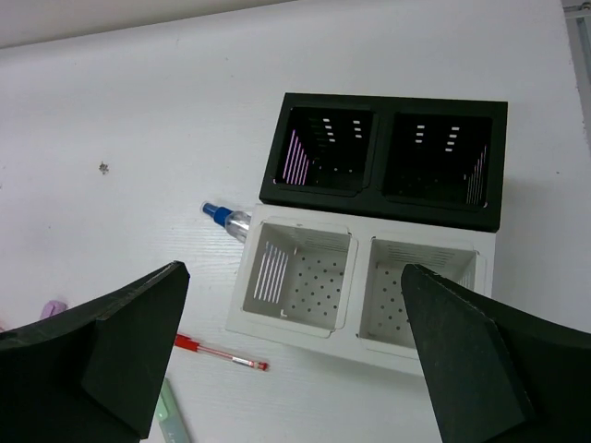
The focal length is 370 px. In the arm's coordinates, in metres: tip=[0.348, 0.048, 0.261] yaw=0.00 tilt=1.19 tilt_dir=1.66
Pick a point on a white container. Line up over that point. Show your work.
White container: pixel (317, 288)
Where the gripper would land: (335, 302)
Offset right in the image ≈ -0.031 m
Offset up in the image ≈ 0.024 m
Image right, in the arm's axes = (cos(yaw), sin(yaw)) = (cos(0.00), sin(0.00)) = (1.000, 0.000)
Image up, in the arm's axes = (-sin(yaw), cos(yaw)) = (0.000, 1.000)
Move = offset right × image right + offset up × image up = -0.031 × (1.000, 0.000) + 0.024 × (0.000, 1.000) = (-0.031, 0.024) m
New position = tip + move = (0.348, 0.048) + (-0.031, 0.024) = (0.317, 0.072) m
Distance to move = √((-0.031)² + 0.024²) = 0.039 m
Lined up already (within 0.02 m)? 0.039 ≥ 0.02, so no
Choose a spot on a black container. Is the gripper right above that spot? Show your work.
Black container: pixel (419, 161)
Where the gripper would land: (335, 302)
Offset right in the image ≈ 0.082 m
Offset up in the image ≈ 0.147 m
Image right, in the arm's axes = (cos(yaw), sin(yaw)) = (cos(0.00), sin(0.00)) = (1.000, 0.000)
Image up, in the arm's axes = (-sin(yaw), cos(yaw)) = (0.000, 1.000)
Move = offset right × image right + offset up × image up = 0.082 × (1.000, 0.000) + 0.147 × (0.000, 1.000) = (0.082, 0.147) m
New position = tip + move = (0.348, 0.048) + (0.082, 0.147) = (0.430, 0.195) m
Distance to move = √(0.082² + 0.147²) = 0.168 m
Lined up (within 0.02 m)? 0.168 ≥ 0.02, so no
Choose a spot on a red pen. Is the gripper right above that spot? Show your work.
Red pen: pixel (183, 341)
Where the gripper would land: (335, 302)
Offset right in the image ≈ -0.193 m
Offset up in the image ≈ -0.029 m
Image right, in the arm's axes = (cos(yaw), sin(yaw)) = (cos(0.00), sin(0.00)) = (1.000, 0.000)
Image up, in the arm's axes = (-sin(yaw), cos(yaw)) = (0.000, 1.000)
Move = offset right × image right + offset up × image up = -0.193 × (1.000, 0.000) + (-0.029) × (0.000, 1.000) = (-0.193, -0.029) m
New position = tip + move = (0.348, 0.048) + (-0.193, -0.029) = (0.155, 0.019) m
Distance to move = √((-0.193)² + (-0.029)²) = 0.195 m
Lined up (within 0.02 m)? 0.195 ≥ 0.02, so no
